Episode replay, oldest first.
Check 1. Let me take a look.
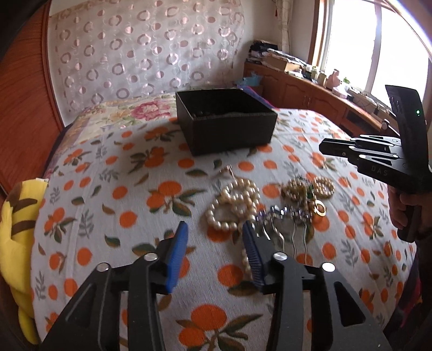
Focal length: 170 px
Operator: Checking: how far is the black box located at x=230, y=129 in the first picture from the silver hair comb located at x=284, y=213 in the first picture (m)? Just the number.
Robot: 0.12
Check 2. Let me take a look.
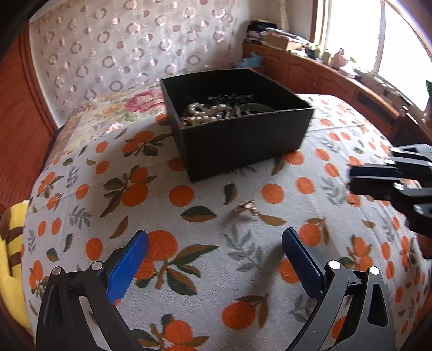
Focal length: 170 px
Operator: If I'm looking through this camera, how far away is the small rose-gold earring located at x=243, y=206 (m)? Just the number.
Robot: 0.13
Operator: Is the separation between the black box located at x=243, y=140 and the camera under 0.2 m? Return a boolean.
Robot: True
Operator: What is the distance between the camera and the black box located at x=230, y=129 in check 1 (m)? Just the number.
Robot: 0.21
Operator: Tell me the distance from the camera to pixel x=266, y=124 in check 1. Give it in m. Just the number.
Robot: 0.22
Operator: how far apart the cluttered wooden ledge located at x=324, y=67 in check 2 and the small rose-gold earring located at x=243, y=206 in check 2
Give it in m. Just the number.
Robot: 1.47
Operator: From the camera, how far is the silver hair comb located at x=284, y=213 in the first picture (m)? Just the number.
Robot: 0.16
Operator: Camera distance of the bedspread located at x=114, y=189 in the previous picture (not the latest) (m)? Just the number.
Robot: 0.18
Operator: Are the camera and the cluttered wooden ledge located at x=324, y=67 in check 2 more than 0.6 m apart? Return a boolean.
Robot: True
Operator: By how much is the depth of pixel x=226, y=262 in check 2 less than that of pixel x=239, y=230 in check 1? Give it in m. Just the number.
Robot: 0.05
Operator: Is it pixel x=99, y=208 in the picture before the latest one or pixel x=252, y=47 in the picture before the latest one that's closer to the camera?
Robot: pixel x=99, y=208 in the picture before the latest one
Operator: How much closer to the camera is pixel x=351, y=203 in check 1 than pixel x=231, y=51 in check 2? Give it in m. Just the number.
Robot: 1.39
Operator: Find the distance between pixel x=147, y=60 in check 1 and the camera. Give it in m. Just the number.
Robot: 1.37
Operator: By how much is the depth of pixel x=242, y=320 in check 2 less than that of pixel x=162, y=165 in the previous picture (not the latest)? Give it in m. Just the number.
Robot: 0.13
